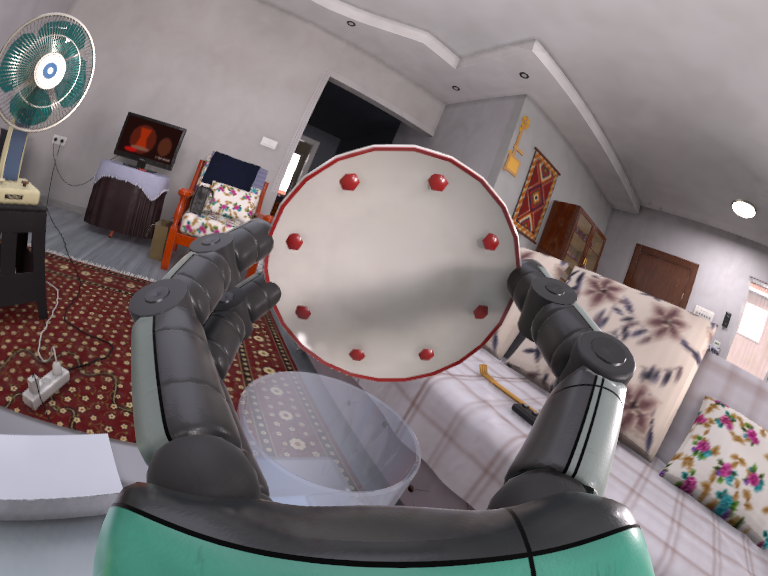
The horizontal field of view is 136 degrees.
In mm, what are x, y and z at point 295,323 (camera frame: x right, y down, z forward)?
(-38, 15, 135)

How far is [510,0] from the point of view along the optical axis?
1.53 m

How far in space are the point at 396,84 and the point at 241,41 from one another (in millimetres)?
1759

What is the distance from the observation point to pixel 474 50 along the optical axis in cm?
236.6

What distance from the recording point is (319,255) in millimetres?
129

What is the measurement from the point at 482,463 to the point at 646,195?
4589 mm

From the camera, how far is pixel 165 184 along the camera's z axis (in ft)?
6.90

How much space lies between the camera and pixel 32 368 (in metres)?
0.56

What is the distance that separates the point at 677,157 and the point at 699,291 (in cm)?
187.3

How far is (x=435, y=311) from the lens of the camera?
14.3cm

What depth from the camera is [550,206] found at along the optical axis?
317.6 centimetres

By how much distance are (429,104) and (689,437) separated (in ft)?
12.84

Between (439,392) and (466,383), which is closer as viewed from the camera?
(439,392)

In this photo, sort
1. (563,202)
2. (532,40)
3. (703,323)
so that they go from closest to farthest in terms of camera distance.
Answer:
1. (703,323)
2. (532,40)
3. (563,202)

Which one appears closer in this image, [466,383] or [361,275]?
[361,275]

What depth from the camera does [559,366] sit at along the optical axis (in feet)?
0.28

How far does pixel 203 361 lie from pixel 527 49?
2.88 meters

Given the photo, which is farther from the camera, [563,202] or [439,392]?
[563,202]

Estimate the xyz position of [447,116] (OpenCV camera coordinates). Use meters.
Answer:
(0.762, -2.057, 3.453)

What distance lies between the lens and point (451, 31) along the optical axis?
86.72 inches

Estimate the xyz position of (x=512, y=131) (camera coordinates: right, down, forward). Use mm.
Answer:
(1192, -1452, 2595)

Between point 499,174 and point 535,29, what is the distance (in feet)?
4.41

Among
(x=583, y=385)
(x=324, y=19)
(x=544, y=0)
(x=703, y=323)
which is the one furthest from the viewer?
(x=324, y=19)
